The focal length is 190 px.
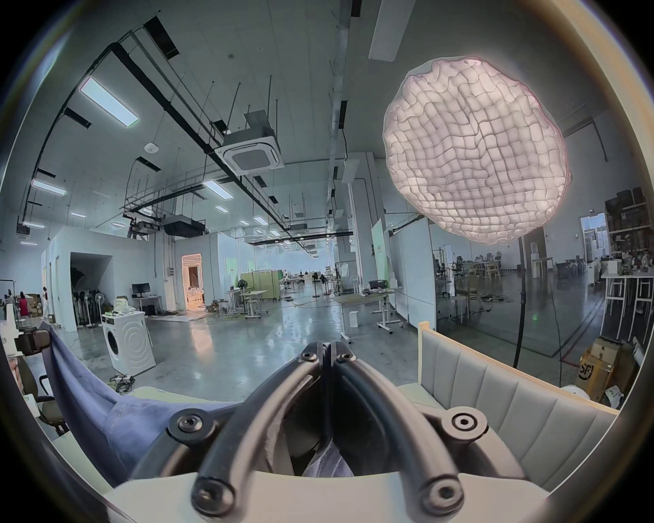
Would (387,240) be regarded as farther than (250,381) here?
Yes

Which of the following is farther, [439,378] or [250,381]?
[250,381]

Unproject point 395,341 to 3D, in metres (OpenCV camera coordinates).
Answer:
(1.112, 1.306, 2.868)

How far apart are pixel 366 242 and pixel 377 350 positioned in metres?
2.42

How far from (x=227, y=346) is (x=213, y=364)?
2.537ft

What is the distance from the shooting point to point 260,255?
6.68m

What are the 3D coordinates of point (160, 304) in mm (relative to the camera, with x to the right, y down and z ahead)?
(-6322, 1651, 5441)

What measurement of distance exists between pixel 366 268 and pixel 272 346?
253.6cm

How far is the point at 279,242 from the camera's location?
22.006 feet

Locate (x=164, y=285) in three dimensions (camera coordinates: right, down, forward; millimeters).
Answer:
(-6124, 903, 5547)

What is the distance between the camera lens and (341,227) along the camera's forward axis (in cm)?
647.6

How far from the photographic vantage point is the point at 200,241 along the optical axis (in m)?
6.08

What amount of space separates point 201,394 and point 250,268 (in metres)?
5.37

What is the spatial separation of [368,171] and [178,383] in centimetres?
635.6

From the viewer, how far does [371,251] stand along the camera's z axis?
427.4cm

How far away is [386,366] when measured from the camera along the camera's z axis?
2.12 metres

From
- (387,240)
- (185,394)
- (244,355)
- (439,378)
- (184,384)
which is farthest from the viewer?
(387,240)

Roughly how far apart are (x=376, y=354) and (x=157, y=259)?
26.469ft

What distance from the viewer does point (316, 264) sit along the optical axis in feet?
22.43

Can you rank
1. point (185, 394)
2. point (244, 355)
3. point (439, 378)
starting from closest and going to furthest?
point (439, 378) → point (185, 394) → point (244, 355)

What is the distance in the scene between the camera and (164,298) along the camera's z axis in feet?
18.03

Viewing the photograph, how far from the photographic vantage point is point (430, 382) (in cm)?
67.9

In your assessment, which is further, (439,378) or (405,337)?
(405,337)
